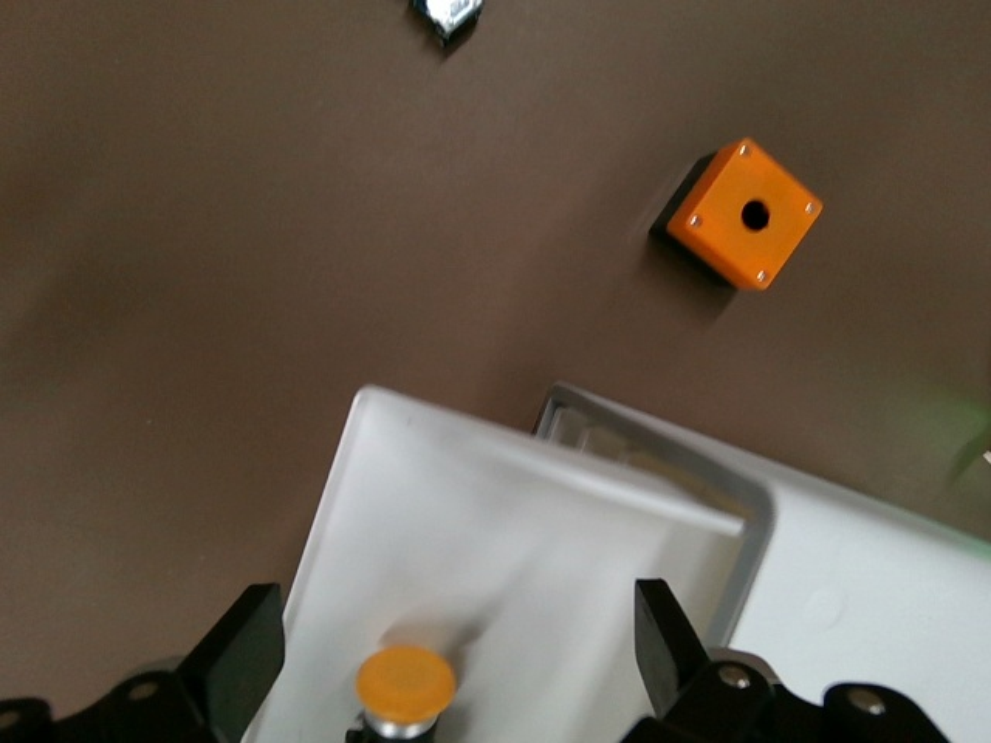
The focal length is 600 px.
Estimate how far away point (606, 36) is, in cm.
43.8
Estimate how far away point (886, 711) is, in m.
0.09
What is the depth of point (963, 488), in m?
0.55
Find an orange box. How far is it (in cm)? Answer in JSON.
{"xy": [745, 215], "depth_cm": 41.9}
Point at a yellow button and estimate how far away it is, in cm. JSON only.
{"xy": [404, 684], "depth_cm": 23.2}
